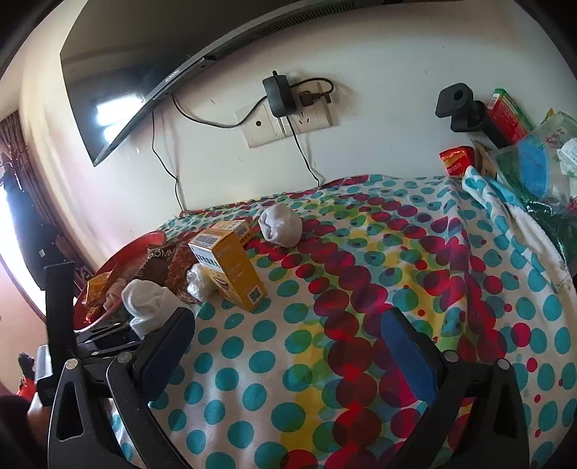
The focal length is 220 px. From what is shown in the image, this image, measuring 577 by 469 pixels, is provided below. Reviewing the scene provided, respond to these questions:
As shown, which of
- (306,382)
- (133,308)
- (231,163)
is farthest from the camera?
(231,163)

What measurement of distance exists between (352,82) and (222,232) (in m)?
0.316

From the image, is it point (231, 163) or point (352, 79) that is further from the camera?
point (231, 163)

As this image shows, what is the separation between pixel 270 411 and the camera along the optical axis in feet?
0.435

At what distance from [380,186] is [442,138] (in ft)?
0.500

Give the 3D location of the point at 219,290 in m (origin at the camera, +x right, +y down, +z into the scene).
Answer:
(-0.080, 0.053, 0.248)

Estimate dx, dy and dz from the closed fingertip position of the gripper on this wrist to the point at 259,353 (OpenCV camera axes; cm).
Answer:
(-2.6, 6.1, 5.3)

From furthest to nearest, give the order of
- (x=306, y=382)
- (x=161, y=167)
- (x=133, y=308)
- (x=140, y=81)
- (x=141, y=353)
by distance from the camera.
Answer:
1. (x=161, y=167)
2. (x=140, y=81)
3. (x=133, y=308)
4. (x=306, y=382)
5. (x=141, y=353)

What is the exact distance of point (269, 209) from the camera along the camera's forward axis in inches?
11.85

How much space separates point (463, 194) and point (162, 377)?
1.256ft

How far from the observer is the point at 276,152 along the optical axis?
1.356ft

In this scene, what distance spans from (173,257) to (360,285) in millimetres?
233

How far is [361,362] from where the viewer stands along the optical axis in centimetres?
14.5

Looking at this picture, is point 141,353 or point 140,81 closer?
point 141,353

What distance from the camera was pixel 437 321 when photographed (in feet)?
0.462

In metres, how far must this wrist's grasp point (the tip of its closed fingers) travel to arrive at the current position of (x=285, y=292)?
0.108

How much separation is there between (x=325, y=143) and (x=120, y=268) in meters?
0.601

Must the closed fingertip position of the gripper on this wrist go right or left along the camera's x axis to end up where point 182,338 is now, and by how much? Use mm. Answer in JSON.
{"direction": "left", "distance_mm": 51}

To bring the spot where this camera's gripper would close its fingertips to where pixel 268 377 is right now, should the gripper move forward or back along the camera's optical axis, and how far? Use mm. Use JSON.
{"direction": "forward", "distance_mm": 30}

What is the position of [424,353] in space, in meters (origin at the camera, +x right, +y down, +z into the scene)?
(0.052, 0.041, 0.065)

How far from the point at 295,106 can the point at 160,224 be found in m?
0.623

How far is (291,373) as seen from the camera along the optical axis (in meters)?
0.156

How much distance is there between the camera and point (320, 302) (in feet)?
0.681

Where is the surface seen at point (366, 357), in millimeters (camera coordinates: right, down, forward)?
(60, 86, 146)

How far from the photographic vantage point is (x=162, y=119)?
1.395 feet

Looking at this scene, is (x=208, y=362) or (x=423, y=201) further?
(x=423, y=201)

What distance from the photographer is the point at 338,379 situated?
0.458ft
